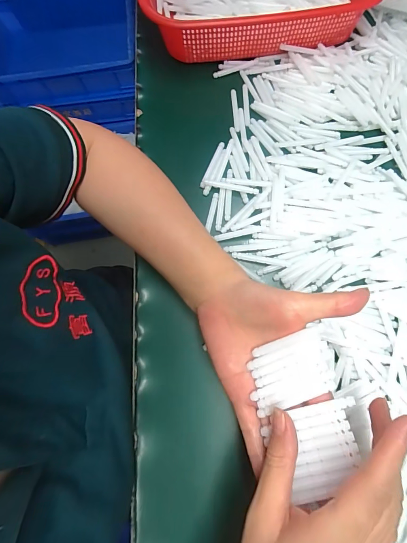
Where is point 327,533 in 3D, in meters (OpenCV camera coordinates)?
(0.066, 0.130, 0.188)

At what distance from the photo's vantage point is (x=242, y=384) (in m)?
0.255

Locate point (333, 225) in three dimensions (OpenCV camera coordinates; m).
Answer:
(0.133, -0.050, 0.308)

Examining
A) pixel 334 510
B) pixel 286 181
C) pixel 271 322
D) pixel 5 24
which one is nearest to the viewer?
pixel 334 510

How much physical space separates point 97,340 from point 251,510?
15.2 cm

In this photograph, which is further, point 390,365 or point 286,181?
point 286,181

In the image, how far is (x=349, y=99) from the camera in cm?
33.0

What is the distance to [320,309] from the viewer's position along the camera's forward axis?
0.227 meters

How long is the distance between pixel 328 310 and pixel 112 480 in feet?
0.627

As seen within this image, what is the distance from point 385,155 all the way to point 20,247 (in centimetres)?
35.7

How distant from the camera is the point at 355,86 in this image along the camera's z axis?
330 mm

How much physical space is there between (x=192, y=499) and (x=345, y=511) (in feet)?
0.472

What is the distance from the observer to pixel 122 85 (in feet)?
2.663

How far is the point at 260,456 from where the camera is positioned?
244 mm

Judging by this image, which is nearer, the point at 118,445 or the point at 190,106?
the point at 118,445

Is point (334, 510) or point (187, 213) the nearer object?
point (334, 510)

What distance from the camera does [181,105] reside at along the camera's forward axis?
35.8 cm

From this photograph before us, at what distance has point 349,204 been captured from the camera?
31.1 cm

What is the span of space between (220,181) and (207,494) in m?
0.272

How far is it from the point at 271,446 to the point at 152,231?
0.178 m

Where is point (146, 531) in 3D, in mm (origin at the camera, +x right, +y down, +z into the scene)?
(-38, 188, 293)

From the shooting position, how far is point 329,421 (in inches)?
9.03

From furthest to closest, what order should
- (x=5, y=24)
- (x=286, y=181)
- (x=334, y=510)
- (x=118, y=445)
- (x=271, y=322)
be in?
1. (x=5, y=24)
2. (x=286, y=181)
3. (x=118, y=445)
4. (x=271, y=322)
5. (x=334, y=510)
